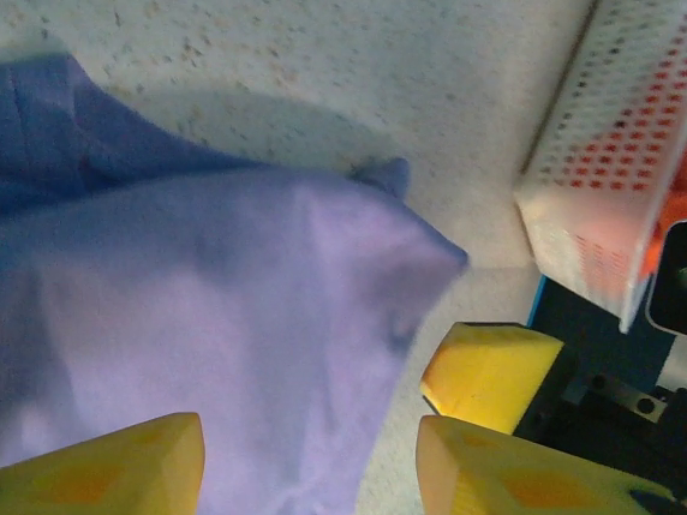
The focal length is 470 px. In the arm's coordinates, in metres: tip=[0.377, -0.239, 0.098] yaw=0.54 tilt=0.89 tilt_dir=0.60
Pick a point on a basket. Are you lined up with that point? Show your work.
Basket: at (592, 190)
Going straight down, the gripper lands at: (148, 342)
Gap right in the picture ≈ 0.349 m
Gap up in the picture ≈ -0.023 m (measured in the arm's xy plane; from this camera angle, the point appears above the landing spot)
Picture right, in the arm's axes = (cos(yaw), sin(yaw)) = (cos(0.54), sin(0.54)) = (0.858, 0.514)
Picture up, in the arm's axes = (-sin(yaw), cos(yaw)) = (-0.514, 0.858)
Move = gap right · picture right + gap up · picture up = 0.349 · (0.858, 0.514) + (-0.023) · (-0.514, 0.858) = (0.311, 0.160) m
Goal = tip + move = (0.377, -0.239) + (0.311, 0.160) = (0.688, -0.079) m
Length of the move = √(0.311² + 0.160²) = 0.350 m
Lined up (within 0.02 m)? 0.350 ≥ 0.02, so no
